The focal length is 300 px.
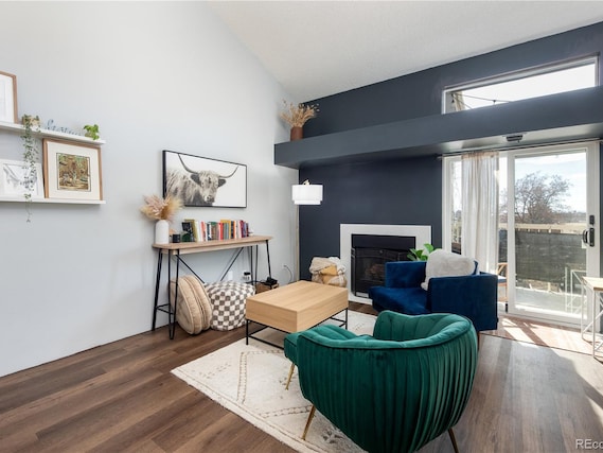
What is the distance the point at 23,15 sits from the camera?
2.28m

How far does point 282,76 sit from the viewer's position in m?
4.54

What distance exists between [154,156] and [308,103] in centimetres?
290

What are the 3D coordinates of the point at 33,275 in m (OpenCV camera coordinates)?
(-2.08, 0.38, 2.34)

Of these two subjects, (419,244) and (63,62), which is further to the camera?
(419,244)

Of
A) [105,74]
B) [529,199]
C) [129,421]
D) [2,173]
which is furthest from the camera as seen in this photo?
[529,199]

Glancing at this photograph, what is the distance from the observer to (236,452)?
59.2 inches

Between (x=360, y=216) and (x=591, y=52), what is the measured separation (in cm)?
302

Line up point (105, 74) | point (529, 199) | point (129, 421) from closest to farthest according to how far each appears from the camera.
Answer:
point (129, 421) < point (105, 74) < point (529, 199)

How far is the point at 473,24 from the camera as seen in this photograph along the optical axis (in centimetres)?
315

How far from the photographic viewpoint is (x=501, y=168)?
11.6 ft

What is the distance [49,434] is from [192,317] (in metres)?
1.33

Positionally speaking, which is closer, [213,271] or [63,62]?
[63,62]

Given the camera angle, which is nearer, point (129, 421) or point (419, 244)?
point (129, 421)

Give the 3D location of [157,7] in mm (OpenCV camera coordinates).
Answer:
(-1489, -2255, 3089)

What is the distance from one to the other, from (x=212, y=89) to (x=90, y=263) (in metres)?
2.39

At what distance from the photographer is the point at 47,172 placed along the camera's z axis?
7.74 ft

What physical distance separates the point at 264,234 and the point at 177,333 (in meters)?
1.89

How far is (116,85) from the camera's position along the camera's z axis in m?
2.80

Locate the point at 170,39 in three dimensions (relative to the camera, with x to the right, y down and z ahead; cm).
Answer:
(-141, -201, 322)

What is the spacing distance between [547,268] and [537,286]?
0.76 ft

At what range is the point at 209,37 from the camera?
363 centimetres

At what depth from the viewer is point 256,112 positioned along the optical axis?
4317 mm
